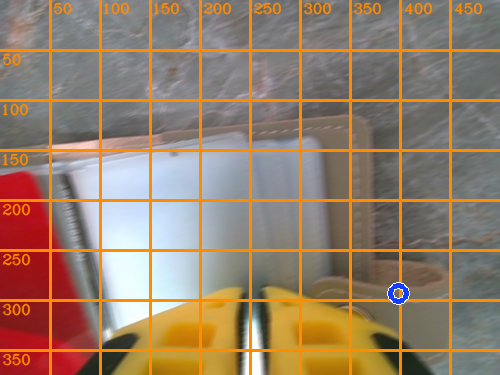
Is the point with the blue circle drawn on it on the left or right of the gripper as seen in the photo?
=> right
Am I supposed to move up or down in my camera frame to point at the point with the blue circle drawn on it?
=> up
